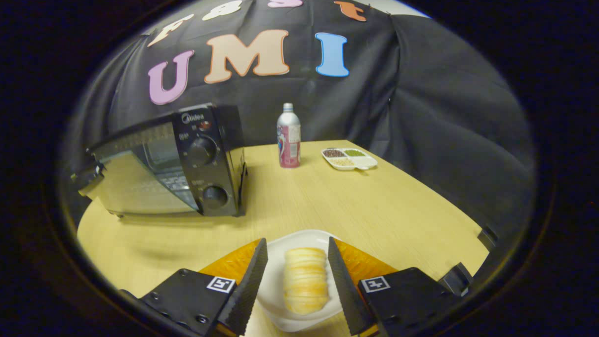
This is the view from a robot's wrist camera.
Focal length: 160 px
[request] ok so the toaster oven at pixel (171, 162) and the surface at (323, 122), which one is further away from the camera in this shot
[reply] The surface at (323, 122) sits farther back.
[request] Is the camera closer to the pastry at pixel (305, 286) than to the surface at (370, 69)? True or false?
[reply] true
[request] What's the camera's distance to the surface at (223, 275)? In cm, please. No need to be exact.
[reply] Somewhere near 7 centimetres.
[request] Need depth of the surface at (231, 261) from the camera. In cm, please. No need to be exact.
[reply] It's 9 centimetres away.
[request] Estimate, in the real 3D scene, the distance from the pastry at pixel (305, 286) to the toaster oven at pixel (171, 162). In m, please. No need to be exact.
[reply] The distance is about 0.47 metres.
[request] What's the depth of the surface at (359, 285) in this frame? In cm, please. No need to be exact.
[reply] Roughly 6 centimetres.
